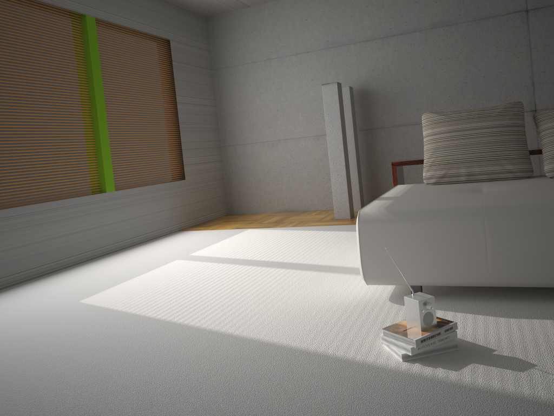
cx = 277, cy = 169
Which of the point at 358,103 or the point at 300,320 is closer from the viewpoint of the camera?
the point at 300,320

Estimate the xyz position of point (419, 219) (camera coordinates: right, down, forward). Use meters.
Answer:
(0.78, 0.27, 2.62)

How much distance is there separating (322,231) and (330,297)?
2332 millimetres

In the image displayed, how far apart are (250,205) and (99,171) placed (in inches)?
109

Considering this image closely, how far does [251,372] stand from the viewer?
201 centimetres

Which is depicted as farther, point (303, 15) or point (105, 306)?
point (303, 15)

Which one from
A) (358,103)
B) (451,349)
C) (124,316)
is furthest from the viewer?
(358,103)

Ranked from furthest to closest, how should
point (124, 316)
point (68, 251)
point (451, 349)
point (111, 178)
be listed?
point (111, 178), point (68, 251), point (124, 316), point (451, 349)

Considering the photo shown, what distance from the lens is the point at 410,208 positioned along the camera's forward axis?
8.81 feet

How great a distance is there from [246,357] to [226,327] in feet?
1.43

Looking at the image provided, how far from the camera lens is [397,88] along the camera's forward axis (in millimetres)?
6489

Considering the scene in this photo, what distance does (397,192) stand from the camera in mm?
3575

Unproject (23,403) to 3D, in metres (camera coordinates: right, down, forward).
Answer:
(-1.03, 0.95, 1.94)

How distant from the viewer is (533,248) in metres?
2.41

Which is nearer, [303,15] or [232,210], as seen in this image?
[303,15]

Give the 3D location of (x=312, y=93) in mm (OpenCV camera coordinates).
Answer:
(516, -1101, 6961)

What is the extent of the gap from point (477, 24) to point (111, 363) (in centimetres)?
574

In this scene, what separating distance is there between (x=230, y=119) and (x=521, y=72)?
13.5 ft

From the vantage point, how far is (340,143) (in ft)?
19.3

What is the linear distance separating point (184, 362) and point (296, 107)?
5262mm

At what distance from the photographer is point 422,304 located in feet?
6.59

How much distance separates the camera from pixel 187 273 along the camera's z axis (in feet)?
12.8

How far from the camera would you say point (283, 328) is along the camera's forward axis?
2468 millimetres
